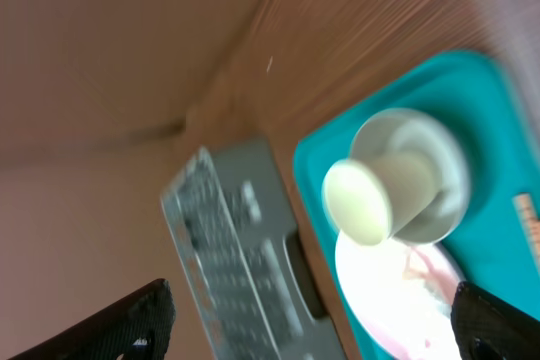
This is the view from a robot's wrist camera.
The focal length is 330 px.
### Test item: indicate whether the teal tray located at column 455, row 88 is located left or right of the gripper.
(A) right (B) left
(A) right

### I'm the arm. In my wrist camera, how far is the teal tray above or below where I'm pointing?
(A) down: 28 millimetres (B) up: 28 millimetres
(B) up: 28 millimetres

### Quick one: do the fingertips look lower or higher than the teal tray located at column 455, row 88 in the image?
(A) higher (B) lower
(B) lower

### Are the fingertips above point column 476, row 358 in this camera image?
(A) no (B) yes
(B) yes

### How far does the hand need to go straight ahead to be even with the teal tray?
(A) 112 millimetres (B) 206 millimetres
(B) 206 millimetres

